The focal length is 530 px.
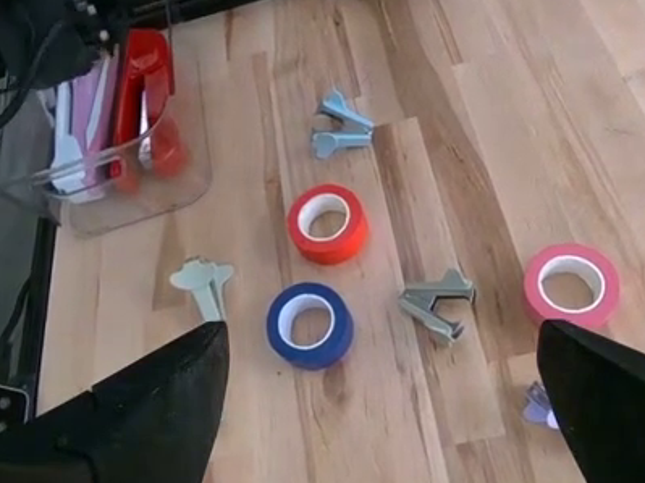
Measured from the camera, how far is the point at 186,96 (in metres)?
0.563

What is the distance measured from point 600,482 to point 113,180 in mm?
471

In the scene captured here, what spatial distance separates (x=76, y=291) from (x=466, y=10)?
46.5cm

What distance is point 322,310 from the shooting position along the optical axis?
0.411 metres

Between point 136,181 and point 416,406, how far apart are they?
1.081 feet

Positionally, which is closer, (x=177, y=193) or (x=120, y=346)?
(x=120, y=346)

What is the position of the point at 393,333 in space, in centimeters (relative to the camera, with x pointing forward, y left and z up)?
(39.2, -5.4, -7.0)

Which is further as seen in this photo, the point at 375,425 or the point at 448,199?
the point at 448,199

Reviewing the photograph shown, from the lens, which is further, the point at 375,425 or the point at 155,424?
the point at 375,425

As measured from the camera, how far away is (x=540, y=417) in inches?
13.42

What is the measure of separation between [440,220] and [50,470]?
396mm

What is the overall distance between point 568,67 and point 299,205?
0.903 feet

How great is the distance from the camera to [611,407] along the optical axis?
0.263 ft

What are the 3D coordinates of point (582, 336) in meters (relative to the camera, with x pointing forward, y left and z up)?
(0.092, -0.047, -0.017)

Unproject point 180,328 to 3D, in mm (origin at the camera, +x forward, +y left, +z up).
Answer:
(436, 117, -73)

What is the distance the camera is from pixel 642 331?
0.350 meters

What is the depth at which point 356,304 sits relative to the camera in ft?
1.345

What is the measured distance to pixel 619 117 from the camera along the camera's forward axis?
43.0cm

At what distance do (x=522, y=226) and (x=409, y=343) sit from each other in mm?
129

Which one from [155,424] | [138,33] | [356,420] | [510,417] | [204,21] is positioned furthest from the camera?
[204,21]

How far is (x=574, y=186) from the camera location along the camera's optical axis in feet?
1.349

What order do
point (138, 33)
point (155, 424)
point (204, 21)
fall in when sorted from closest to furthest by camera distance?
point (155, 424), point (138, 33), point (204, 21)

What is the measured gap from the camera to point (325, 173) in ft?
1.553
